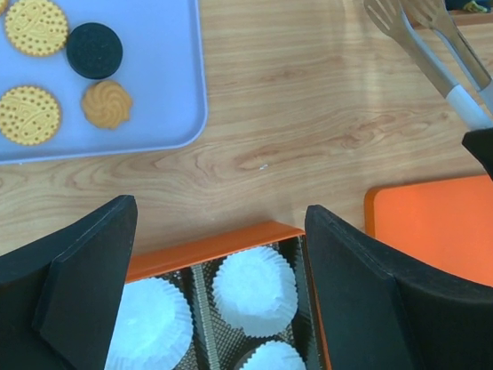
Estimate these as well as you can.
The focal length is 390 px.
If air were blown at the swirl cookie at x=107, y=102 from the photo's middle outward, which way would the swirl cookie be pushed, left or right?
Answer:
left
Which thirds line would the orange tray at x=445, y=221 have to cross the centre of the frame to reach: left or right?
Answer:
left
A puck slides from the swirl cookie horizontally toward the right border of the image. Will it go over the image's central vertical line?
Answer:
yes
